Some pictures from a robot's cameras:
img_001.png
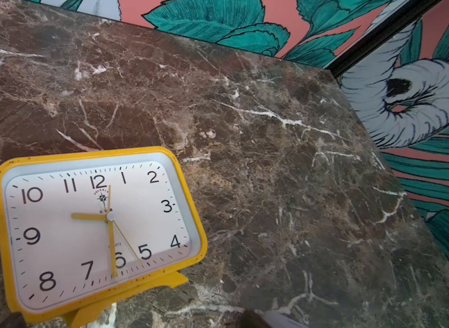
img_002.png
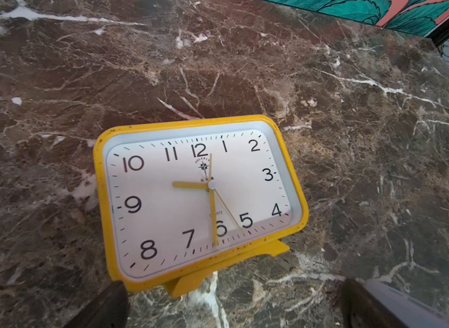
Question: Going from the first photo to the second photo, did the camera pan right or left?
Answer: left

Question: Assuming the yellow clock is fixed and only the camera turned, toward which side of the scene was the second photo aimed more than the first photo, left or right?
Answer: left

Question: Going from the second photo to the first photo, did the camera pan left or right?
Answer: right

